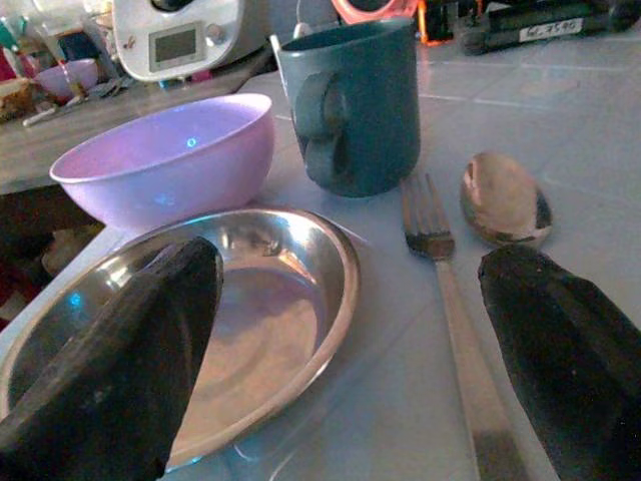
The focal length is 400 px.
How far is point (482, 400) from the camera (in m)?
0.127
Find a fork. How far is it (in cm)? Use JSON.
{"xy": [428, 235], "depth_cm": 19.9}
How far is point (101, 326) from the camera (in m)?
0.062
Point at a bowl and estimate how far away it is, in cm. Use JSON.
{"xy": [185, 160], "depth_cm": 20.6}
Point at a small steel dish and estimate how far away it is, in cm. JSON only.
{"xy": [292, 276], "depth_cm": 19.8}
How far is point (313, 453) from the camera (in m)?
0.128
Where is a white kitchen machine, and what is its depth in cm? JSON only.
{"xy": [167, 39], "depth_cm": 76.8}
